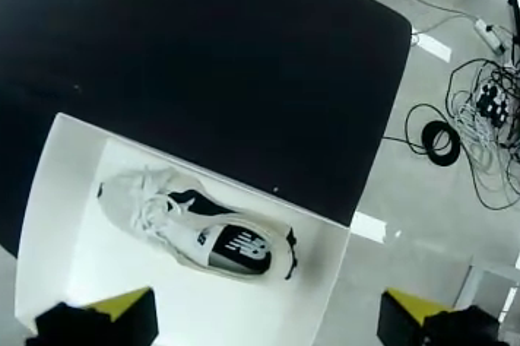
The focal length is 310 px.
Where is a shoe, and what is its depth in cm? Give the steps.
Position in the image: (162, 208)
Endpoints: (179, 262), (212, 198)
Apparent span = sqrt((212 - 179)**2 + (262 - 198)**2) = 72 px
Actual span ~ 9.2 cm
Depth = focal length * actual span / apparent span = 310 * 9.2 / 72 = 39.6 cm
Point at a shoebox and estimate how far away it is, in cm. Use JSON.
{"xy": [234, 340], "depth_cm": 44.2}
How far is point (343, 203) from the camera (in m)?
0.440
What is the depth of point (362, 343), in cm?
118.1
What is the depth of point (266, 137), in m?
0.447
